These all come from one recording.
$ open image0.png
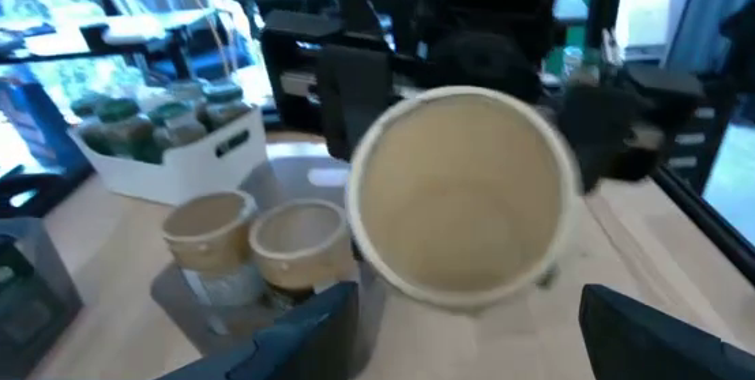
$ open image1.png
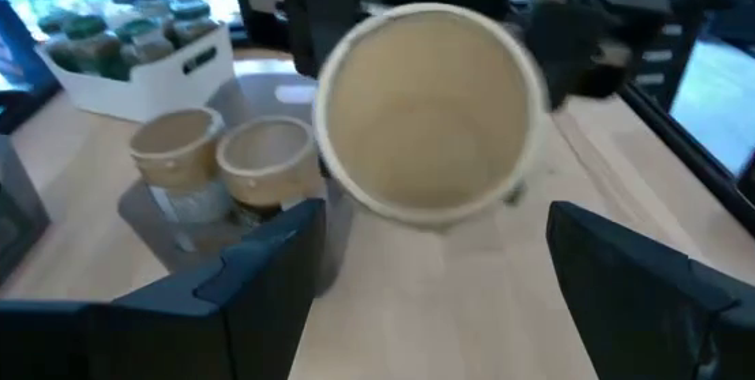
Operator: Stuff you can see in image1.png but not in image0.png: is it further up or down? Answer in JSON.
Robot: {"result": "down"}
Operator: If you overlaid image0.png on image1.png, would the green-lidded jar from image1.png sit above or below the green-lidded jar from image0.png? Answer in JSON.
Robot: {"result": "above"}
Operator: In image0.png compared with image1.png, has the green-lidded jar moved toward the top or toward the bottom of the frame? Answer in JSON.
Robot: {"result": "toward the bottom"}
